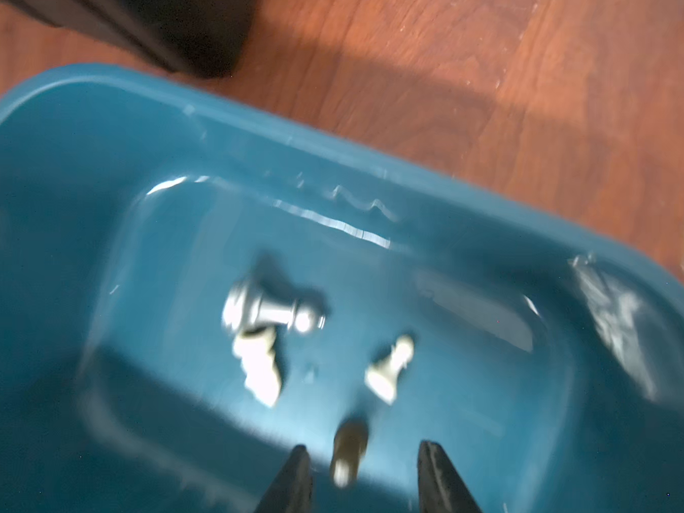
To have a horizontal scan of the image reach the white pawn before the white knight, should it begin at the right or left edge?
Right.

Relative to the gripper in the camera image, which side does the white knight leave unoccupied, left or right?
Right.

